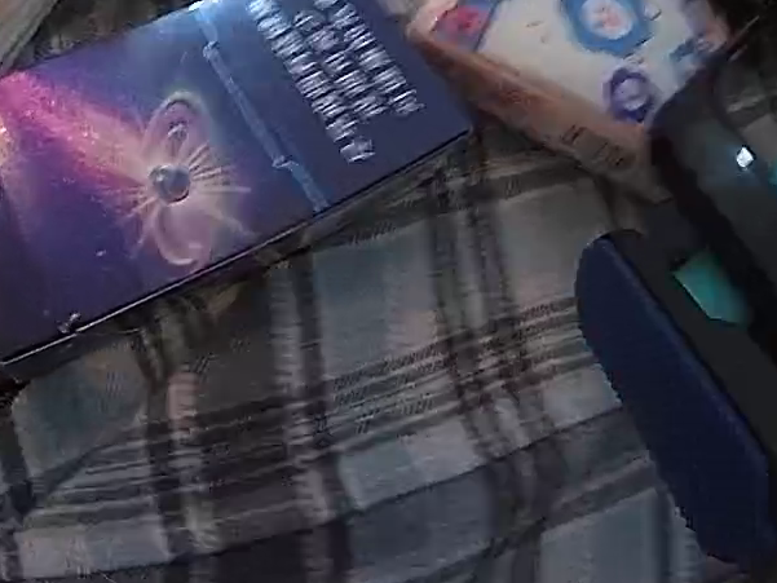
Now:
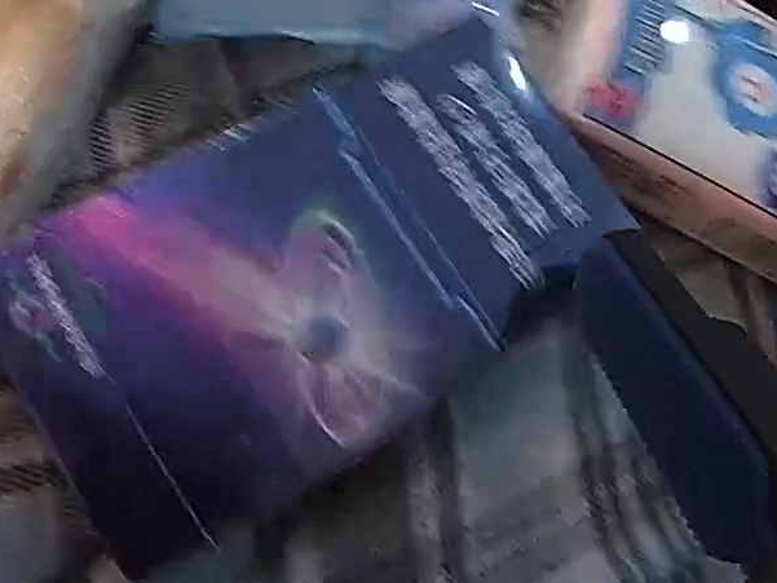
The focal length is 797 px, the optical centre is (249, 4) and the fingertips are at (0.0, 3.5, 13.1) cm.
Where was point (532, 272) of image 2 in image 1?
[366, 151]
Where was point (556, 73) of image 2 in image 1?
[418, 4]
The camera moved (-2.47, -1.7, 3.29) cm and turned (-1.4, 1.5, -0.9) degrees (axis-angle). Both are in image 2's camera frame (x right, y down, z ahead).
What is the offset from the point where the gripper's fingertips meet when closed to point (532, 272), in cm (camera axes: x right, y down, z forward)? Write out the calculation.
In image 1: (366, 151)
Lens distortion: too large to triangulate
Depth by eye ≈ 11.0 cm
Right of the camera ≈ 4.3 cm
Down from the camera ≈ 4.0 cm
From the fingertips = (right, down, depth) - fingertips = (4.3, 4.0, 11.0) - (0.0, 3.5, 13.1) = (4.3, 0.5, -2.1) cm
Between the fingers? maybe
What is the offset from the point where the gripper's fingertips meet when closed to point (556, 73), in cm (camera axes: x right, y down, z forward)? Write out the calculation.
In image 1: (418, 4)
Lens distortion: too large to triangulate
Depth by eye ≈ 14.3 cm
Right of the camera ≈ 5.8 cm
Down from the camera ≈ 1.3 cm
From the fingertips = (right, down, depth) - fingertips = (5.8, 1.3, 14.3) - (0.0, 3.5, 13.1) = (5.8, -2.2, 1.2) cm
Between the fingers? no
